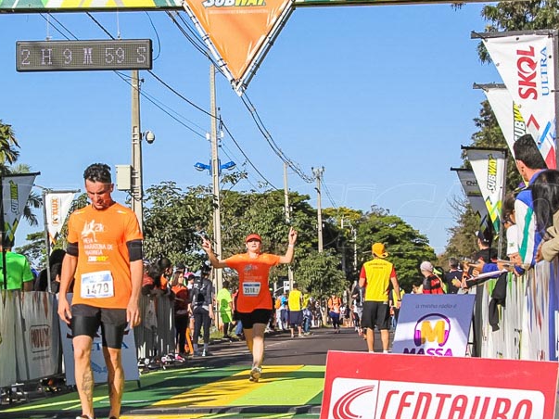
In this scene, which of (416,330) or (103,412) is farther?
(416,330)

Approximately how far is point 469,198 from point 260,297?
11914 millimetres

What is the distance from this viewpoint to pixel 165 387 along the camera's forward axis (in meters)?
14.9

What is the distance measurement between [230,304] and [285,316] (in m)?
11.0

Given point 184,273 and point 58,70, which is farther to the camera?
point 184,273

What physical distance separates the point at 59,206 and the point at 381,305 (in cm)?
1109

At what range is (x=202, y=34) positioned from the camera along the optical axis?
11.2 meters

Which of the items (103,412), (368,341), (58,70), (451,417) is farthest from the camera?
(368,341)

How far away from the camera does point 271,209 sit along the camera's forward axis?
5620 centimetres

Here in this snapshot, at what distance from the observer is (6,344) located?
534 inches

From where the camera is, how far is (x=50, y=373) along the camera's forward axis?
15.3 meters

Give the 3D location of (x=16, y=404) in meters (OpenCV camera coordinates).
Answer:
(-3.04, 2.26, 13.62)

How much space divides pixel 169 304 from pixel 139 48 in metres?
10.1

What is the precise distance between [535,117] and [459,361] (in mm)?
9389

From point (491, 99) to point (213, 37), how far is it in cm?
625

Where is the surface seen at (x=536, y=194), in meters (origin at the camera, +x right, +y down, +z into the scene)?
(1.99, -0.12, 9.33)

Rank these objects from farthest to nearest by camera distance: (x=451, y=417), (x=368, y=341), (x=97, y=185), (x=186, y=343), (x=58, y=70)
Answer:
(x=186, y=343) → (x=368, y=341) → (x=58, y=70) → (x=97, y=185) → (x=451, y=417)

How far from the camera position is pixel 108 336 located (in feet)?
28.9

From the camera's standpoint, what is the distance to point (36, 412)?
11.8 meters

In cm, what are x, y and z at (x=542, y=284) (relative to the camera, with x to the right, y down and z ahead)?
(197, 56, 905)

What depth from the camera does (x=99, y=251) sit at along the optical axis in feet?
29.0

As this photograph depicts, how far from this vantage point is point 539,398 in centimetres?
480

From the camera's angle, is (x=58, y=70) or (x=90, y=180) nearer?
(x=90, y=180)
